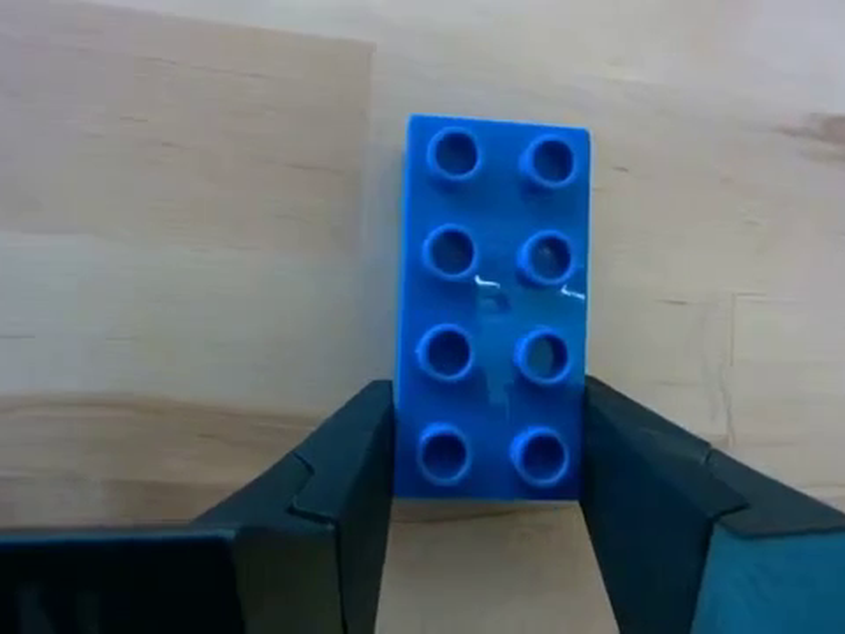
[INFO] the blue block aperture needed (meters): 0.032
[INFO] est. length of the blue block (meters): 0.065
